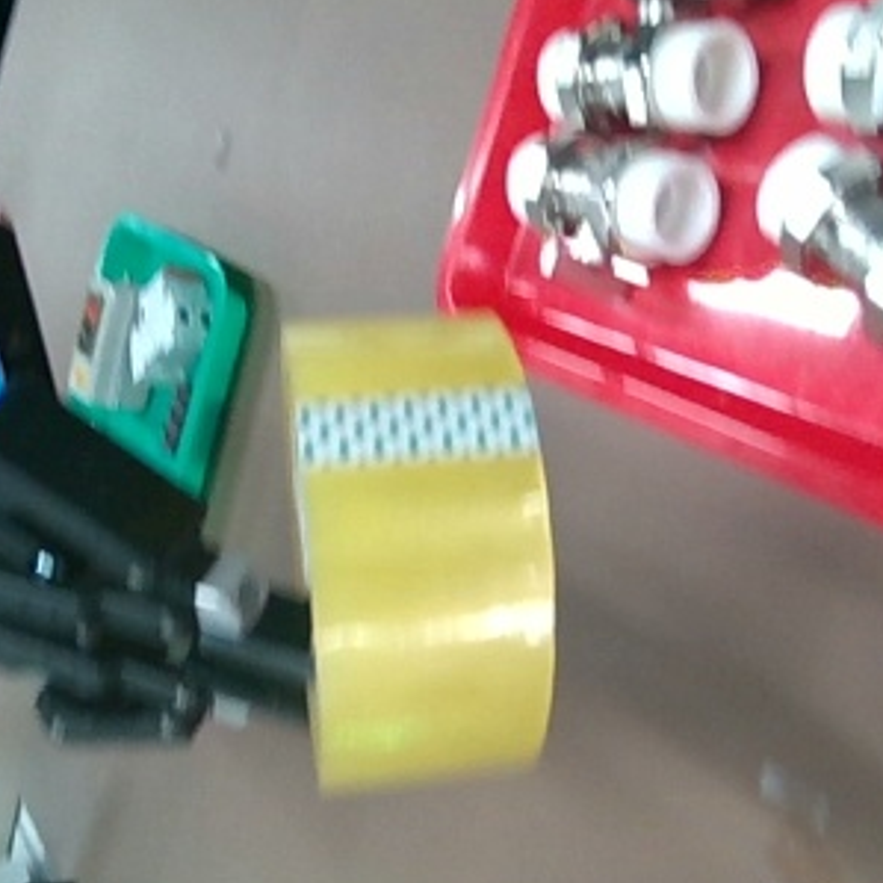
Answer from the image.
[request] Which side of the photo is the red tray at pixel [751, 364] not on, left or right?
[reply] left
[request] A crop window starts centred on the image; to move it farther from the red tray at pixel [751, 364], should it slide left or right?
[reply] left
